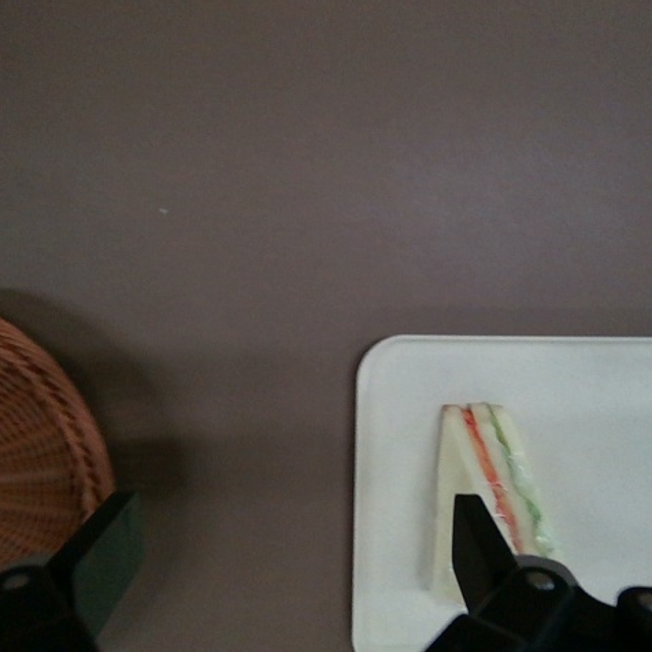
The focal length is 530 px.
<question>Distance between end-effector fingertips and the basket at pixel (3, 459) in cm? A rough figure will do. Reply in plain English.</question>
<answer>The distance separating the basket from the fingertips is 30 cm.</answer>
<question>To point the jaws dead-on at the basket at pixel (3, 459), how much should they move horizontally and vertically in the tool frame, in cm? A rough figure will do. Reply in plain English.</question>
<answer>The alignment correction needed for the basket at pixel (3, 459) in the tool frame is 22 cm to the left and 7 cm down.</answer>
